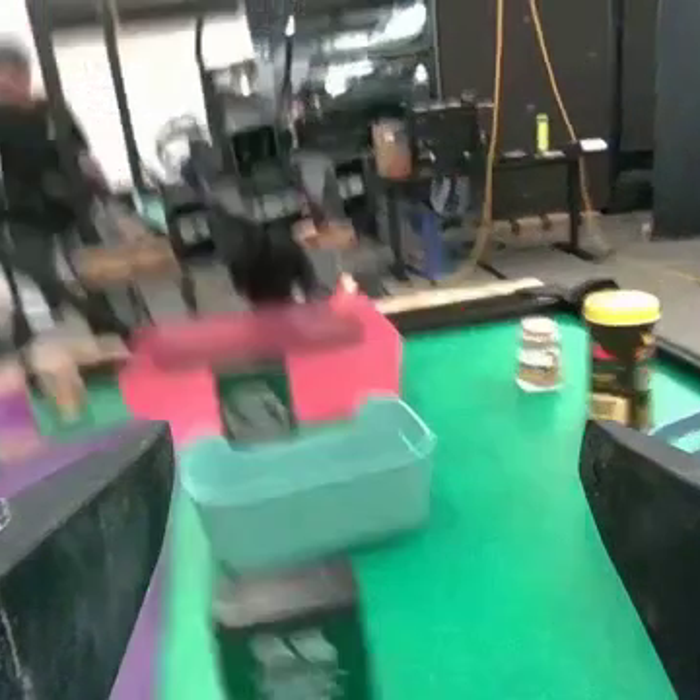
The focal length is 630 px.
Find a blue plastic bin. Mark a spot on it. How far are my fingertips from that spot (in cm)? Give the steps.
Where the fingertips would meet: at (395, 455), depth ≈ 10.9 cm
Blue plastic bin: at (308, 496), depth ≈ 36.7 cm
Ahead = object depth - fingertip depth = 36.7 - 10.9 = 25.8 cm
Right of the fingertips ≈ -2.6 cm
Down from the fingertips ≈ 6.8 cm
Straight-line distance = √(ahead² + right² + down²) = √(25.8² + (-2.6)² + 6.8²) = 26.8 cm
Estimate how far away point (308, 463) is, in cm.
46.7
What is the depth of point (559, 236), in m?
4.305
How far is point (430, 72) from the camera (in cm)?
372.7
